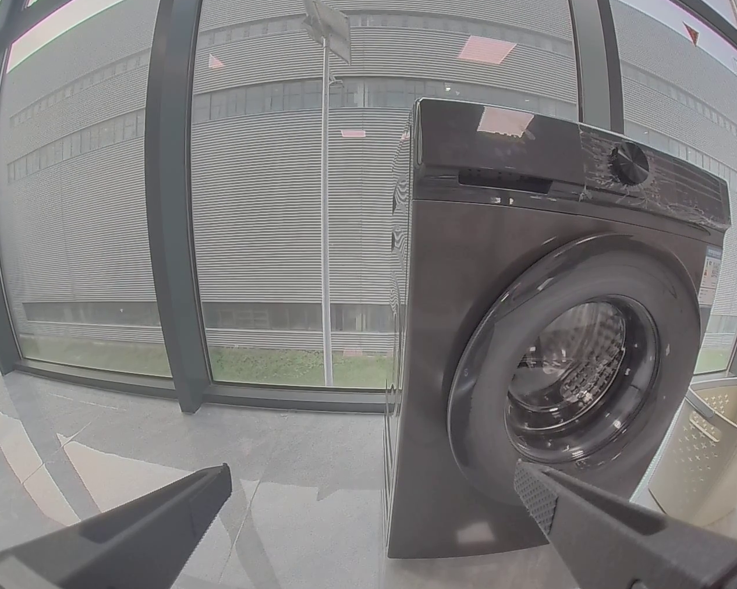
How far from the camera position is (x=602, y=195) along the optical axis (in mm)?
322

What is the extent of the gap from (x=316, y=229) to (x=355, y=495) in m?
0.82

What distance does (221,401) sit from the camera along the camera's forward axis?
1.07 meters

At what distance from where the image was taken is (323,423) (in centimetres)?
100.1

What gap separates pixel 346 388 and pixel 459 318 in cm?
85.5

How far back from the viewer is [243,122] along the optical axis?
91.0 centimetres

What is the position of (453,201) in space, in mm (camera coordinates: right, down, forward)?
(98, -108, 338)

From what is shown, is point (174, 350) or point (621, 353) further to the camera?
point (174, 350)

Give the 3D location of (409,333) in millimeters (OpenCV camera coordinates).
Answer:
(52, 49, 382)

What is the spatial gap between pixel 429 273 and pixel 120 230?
4.088 ft

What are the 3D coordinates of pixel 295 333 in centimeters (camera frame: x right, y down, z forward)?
(-26.8, 14.0, 108.7)

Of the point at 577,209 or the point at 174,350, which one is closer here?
the point at 577,209

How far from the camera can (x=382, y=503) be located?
673 millimetres

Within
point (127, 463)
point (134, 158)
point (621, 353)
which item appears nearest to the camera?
point (621, 353)

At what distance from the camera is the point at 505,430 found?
0.39 metres

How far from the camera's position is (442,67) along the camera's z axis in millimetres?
855

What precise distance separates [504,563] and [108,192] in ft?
5.70

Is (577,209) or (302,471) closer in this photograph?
(577,209)

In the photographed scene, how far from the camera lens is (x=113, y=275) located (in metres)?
1.03

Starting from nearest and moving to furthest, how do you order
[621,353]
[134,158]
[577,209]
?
[577,209], [621,353], [134,158]

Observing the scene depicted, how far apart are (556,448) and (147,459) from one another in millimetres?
1107

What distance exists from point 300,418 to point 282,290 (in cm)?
46.8

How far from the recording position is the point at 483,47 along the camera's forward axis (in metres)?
0.83
